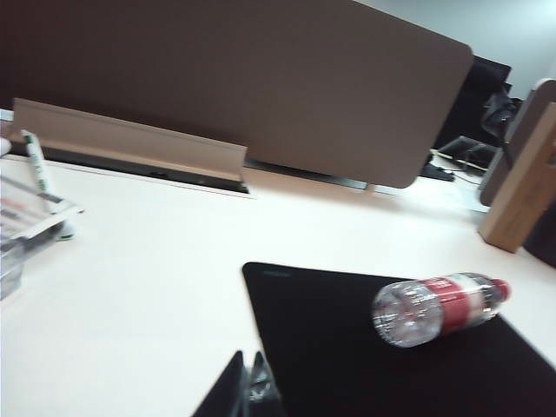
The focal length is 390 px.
Query: What's the distance from my viewpoint to the spot at pixel (356, 58)? Measure in centimeters.
Result: approximately 73.3 cm
Query: For the spot at pixel (296, 46) and the spot at pixel (387, 373), which is farther from the camera?
Result: the spot at pixel (296, 46)
Query: What depth would a depth sensor at the camera report for the spot at pixel (381, 122)? Measure in centimeters.
Result: approximately 81.3 cm
Query: what depth is the spot at pixel (269, 195) at
Measure in centimeters.
Result: approximately 69.4 cm
Query: Nearer to camera: the spot at pixel (139, 380), or the spot at pixel (436, 249)?
Result: the spot at pixel (139, 380)
